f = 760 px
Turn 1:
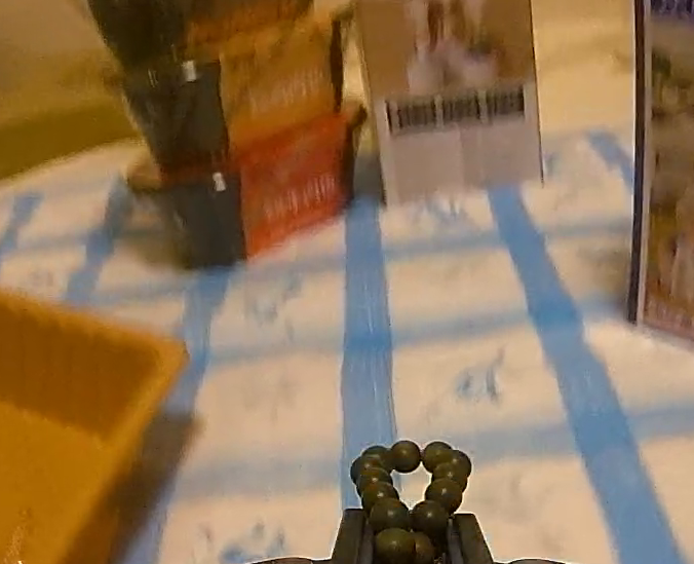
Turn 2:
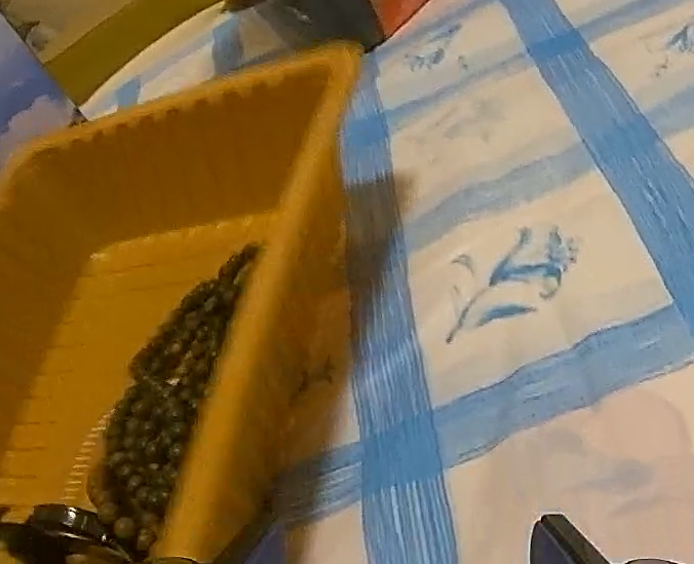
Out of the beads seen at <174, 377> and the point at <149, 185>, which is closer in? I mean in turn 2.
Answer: the beads seen at <174, 377>
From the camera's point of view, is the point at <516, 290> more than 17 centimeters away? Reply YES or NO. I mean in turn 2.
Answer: YES
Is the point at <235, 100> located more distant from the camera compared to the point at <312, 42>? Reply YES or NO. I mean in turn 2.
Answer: NO
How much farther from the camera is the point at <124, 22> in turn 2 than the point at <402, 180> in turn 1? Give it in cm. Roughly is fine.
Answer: 20 centimeters
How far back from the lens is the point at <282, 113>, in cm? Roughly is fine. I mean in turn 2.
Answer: around 34 centimeters
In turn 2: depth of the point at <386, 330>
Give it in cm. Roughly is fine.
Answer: around 29 centimeters
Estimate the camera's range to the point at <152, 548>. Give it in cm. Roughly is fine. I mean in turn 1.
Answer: around 34 centimeters
